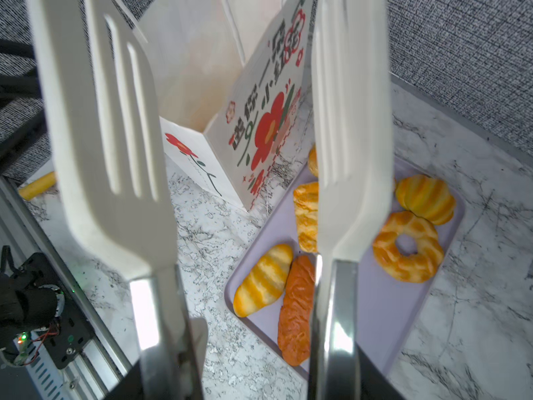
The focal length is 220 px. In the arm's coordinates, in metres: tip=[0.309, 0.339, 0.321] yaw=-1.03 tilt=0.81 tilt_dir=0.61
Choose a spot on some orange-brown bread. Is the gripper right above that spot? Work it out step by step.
Orange-brown bread: at (294, 331)
Spot straight below the gripper: (270, 291)
Offset right in the picture ~ 0.035 m
Offset up in the picture ~ -0.052 m
Picture right, in the arm's axes = (cos(yaw), sin(yaw)) = (cos(-1.03), sin(-1.03)) = (0.515, -0.857)
Picture up, in the arm's axes = (-sin(yaw), cos(yaw)) = (0.857, 0.515)
Move = offset right * picture right + offset up * picture up = 0.035 * (0.515, -0.857) + (-0.052) * (0.857, 0.515) = (-0.027, -0.057) m
New position = tip + move = (0.309, 0.339) + (-0.027, -0.057) = (0.282, 0.282) m
Length of the move = sqrt((-0.027)**2 + (-0.057)**2) = 0.063 m
Lined up (within 0.02 m)? 0.063 >= 0.02, so no
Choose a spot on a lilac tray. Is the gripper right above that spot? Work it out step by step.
Lilac tray: at (389, 300)
Spot straight below the gripper: (270, 291)
Offset right in the picture ~ 0.193 m
Offset up in the picture ~ -0.013 m
Picture right, in the arm's axes = (cos(yaw), sin(yaw)) = (cos(-1.03), sin(-1.03)) = (0.515, -0.857)
Picture up, in the arm's axes = (-sin(yaw), cos(yaw)) = (0.857, 0.515)
Move = offset right * picture right + offset up * picture up = 0.193 * (0.515, -0.857) + (-0.013) * (0.857, 0.515) = (0.088, -0.172) m
New position = tip + move = (0.309, 0.339) + (0.088, -0.172) = (0.397, 0.167) m
Length of the move = sqrt(0.088**2 + (-0.172)**2) = 0.193 m
Lined up (within 0.02 m)? 0.193 >= 0.02, so no
